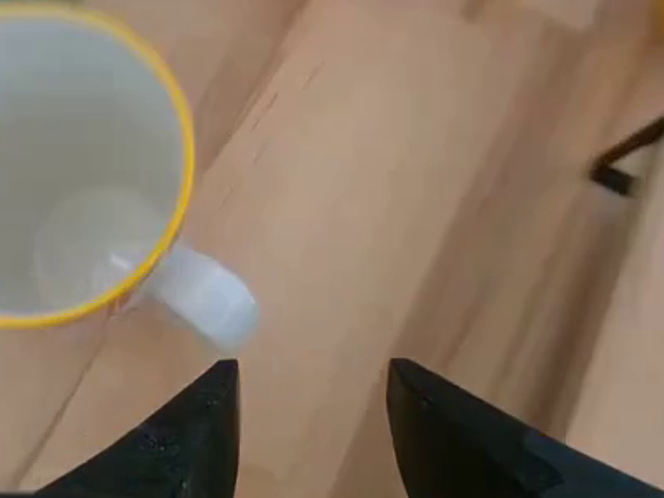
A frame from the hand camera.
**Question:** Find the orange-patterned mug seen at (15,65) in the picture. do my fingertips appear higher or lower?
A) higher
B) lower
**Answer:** B

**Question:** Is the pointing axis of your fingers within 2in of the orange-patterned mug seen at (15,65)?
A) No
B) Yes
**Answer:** A

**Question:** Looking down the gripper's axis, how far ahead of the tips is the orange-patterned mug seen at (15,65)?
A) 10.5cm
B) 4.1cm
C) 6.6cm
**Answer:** C

